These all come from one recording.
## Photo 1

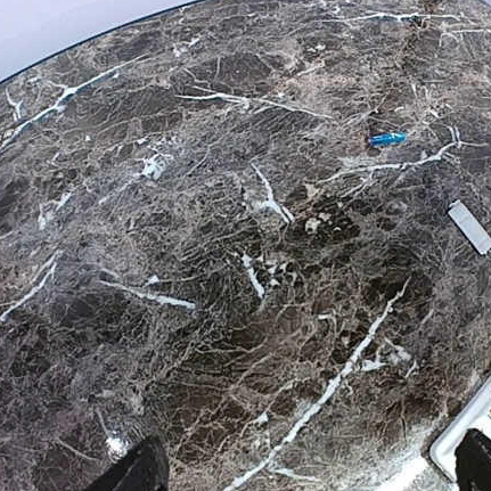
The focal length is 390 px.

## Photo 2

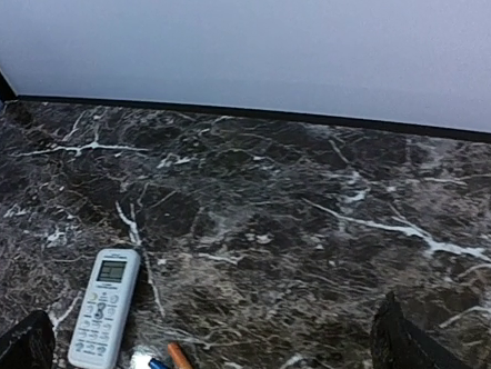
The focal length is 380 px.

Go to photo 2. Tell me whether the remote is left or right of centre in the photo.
left
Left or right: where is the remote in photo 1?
right
